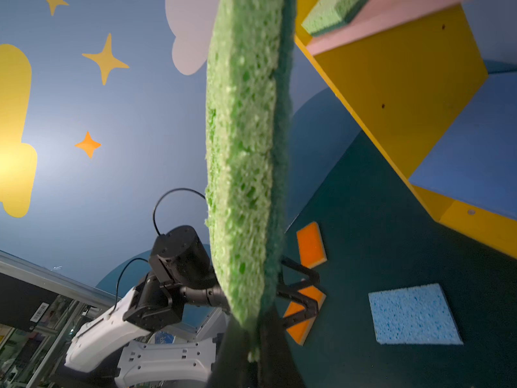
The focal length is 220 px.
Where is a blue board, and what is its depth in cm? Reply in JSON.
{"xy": [489, 165], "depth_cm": 29.0}
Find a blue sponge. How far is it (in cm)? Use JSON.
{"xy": [411, 313], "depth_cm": 37.1}
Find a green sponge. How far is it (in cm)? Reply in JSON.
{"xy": [251, 46], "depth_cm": 5.8}
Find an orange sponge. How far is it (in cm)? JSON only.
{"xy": [312, 251], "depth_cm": 60.2}
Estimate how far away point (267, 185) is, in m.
0.066
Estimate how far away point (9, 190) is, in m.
0.577
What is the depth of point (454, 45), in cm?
31.7
